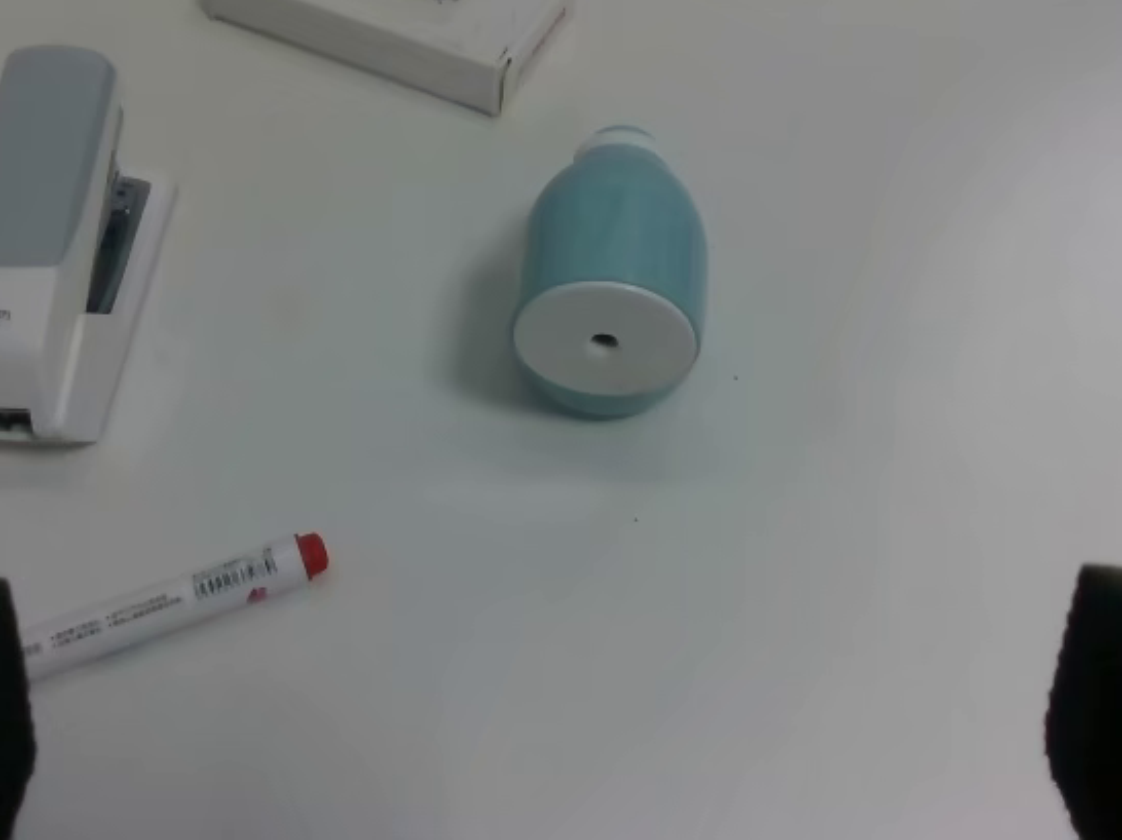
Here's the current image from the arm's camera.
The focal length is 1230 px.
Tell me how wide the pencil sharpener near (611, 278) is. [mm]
I'd put it at 60 mm.

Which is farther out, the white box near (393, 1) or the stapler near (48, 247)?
The white box is further away.

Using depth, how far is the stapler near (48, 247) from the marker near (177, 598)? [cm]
Best guess: 12.1 cm.

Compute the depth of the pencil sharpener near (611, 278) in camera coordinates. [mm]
The pencil sharpener near (611, 278) sits about 374 mm away.

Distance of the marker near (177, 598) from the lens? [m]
Its depth is about 0.396 m.

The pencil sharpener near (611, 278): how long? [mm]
102 mm end to end.

